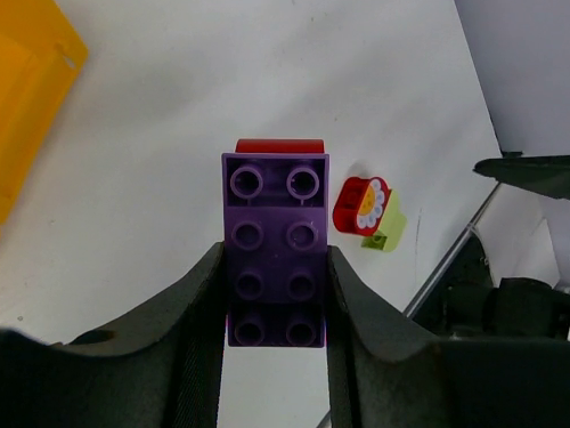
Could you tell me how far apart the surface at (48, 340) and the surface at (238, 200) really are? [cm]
24.0
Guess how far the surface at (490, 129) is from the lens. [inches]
25.4
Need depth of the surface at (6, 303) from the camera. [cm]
28.7
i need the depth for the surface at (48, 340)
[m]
0.304
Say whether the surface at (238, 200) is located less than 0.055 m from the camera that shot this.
No
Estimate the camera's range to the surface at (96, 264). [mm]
320
